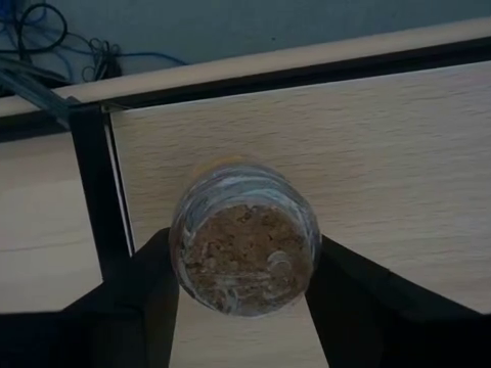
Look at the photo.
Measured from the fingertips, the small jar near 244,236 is 2.8 centimetres away.
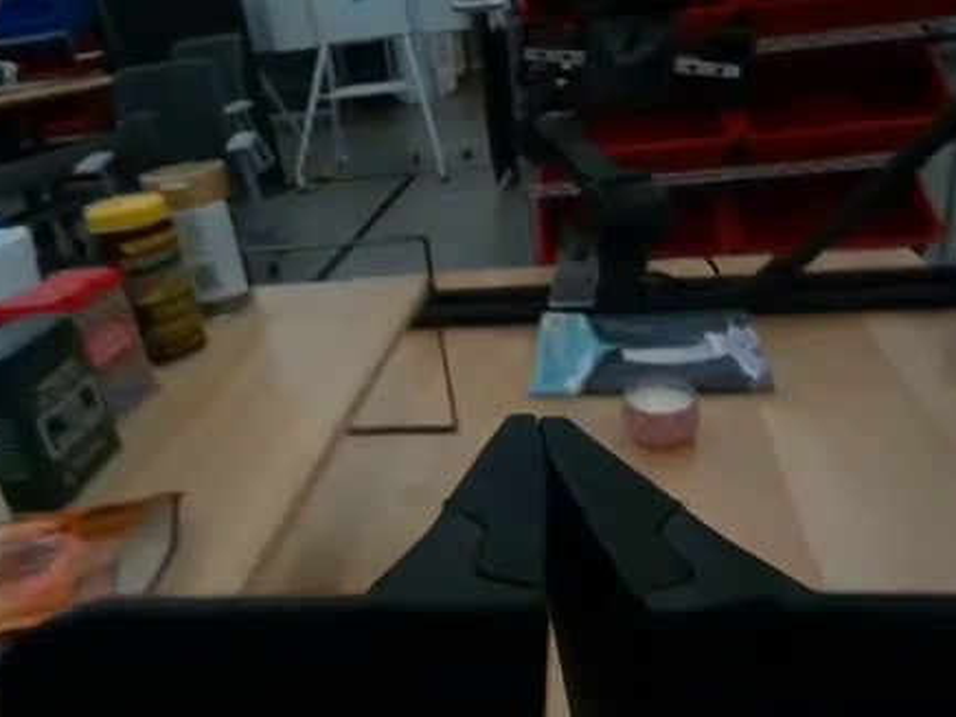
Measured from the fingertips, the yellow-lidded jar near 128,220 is 40.9 centimetres away.
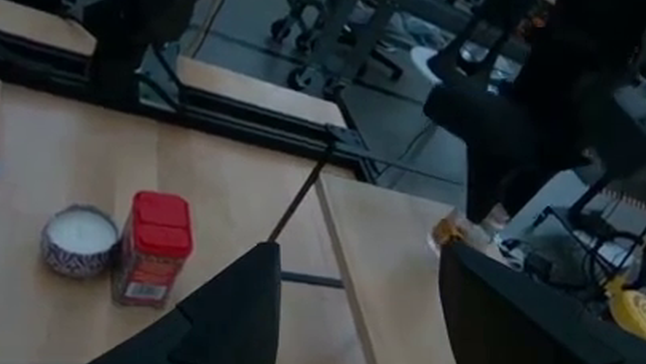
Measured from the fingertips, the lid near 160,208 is 35.2 centimetres away.
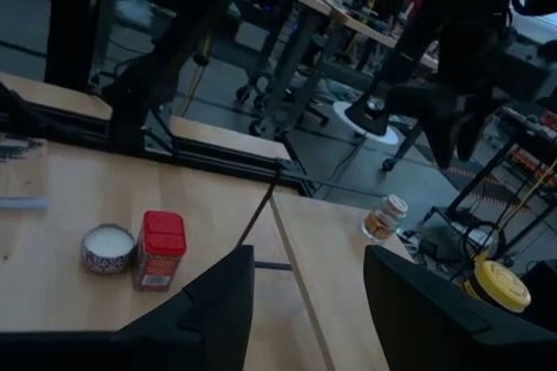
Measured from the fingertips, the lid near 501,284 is 28.2 centimetres away.
